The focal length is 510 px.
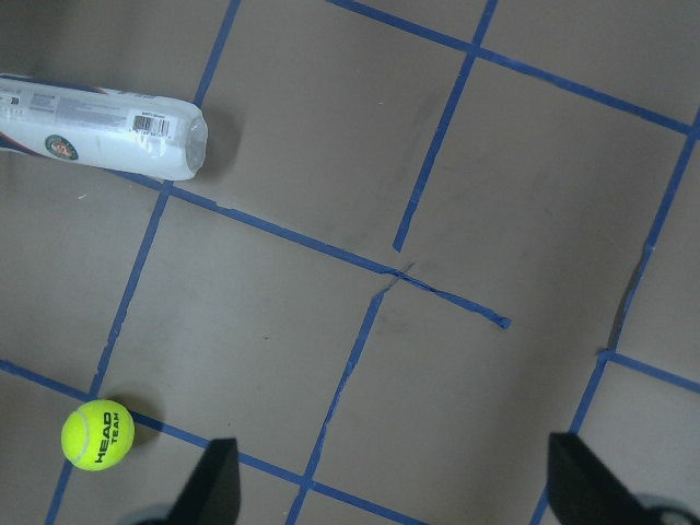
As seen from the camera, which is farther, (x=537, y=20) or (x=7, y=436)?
(x=7, y=436)

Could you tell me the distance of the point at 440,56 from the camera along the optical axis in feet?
1.671

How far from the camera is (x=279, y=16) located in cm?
51.3

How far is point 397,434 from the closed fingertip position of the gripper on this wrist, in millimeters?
386

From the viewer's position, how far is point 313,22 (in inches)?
20.15

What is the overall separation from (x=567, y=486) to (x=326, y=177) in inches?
16.54

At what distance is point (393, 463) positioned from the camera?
52.7 centimetres

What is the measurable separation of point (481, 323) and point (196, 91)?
1.234 feet

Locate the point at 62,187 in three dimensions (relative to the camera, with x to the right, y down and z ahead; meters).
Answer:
(-0.300, -0.080, 0.528)

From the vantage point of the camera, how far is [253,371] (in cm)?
52.8

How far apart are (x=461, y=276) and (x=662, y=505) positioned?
31.3 centimetres

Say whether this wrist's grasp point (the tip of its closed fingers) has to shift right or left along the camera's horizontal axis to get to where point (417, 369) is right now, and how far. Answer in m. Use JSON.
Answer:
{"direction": "right", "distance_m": 0.056}

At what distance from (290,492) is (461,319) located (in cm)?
25.4

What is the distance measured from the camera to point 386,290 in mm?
520

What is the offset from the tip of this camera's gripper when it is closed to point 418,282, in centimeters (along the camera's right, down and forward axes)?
(5.6, -3.9, 35.9)

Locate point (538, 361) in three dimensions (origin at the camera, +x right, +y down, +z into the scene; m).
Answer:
(0.191, 0.099, 0.518)

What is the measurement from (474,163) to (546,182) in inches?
2.94

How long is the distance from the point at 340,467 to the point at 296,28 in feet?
1.483

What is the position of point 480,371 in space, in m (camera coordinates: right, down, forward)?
(0.132, 0.110, 0.520)

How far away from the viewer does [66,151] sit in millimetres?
466

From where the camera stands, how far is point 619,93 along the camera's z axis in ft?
1.657

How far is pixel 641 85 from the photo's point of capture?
0.504 m

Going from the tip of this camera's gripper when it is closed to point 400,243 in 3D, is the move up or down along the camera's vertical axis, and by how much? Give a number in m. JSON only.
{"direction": "up", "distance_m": 0.079}
